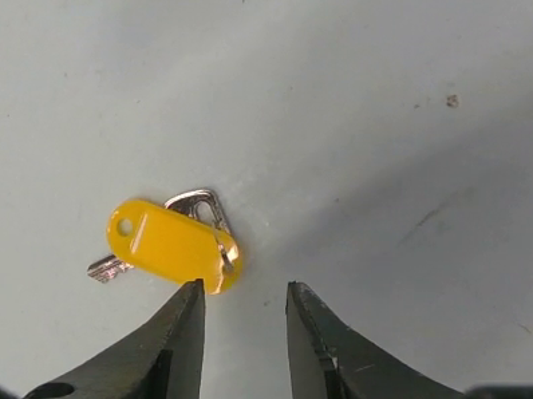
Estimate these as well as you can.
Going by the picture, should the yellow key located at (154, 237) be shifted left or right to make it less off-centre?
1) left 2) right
2) right
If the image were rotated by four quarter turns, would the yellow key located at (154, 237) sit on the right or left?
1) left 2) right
1) left
